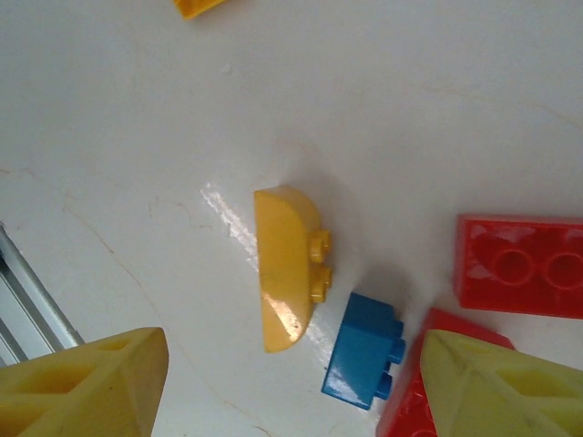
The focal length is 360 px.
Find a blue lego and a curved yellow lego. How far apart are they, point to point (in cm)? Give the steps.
Blue lego: pixel (364, 350), depth ≈ 13.0 cm
Curved yellow lego: pixel (290, 269), depth ≈ 13.1 cm
Difference in the image plane ≈ 4.0 cm
Depth difference = 13.1 − 13.0 = 0.1 cm
Total distance = √(difference in the image plane² + depth difference²) = √(4.0² + 0.1²) = 4.0 cm
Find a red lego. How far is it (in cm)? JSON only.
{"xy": [408, 405], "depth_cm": 13.8}
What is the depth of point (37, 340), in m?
0.21
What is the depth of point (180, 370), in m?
0.19
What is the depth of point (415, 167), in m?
0.14
